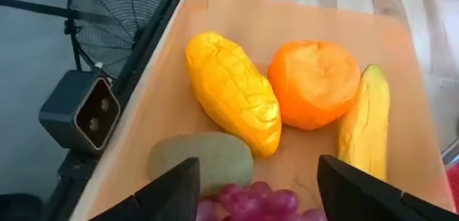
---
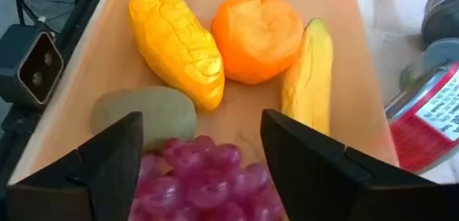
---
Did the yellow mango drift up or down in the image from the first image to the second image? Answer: up
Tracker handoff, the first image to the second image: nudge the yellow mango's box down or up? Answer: up
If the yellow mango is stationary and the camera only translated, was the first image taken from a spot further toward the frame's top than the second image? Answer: yes
